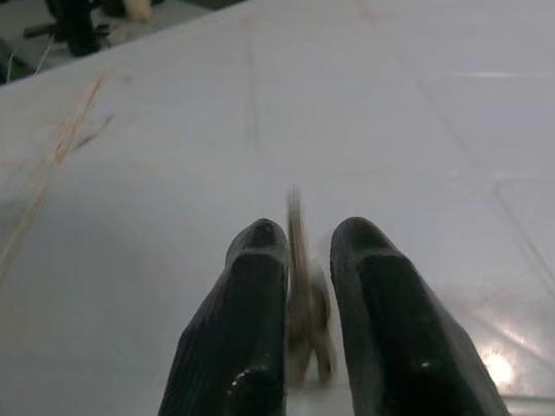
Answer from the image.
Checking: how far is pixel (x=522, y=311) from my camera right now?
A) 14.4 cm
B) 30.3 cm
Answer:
A
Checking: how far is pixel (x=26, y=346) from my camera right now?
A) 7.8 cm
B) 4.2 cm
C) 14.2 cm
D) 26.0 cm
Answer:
C
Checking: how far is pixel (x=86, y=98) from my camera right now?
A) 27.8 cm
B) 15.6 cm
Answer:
A
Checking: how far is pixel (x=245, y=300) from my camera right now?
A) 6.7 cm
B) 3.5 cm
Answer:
A
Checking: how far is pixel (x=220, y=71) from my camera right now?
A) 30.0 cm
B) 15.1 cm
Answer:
A
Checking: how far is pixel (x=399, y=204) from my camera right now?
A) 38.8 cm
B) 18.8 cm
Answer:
B
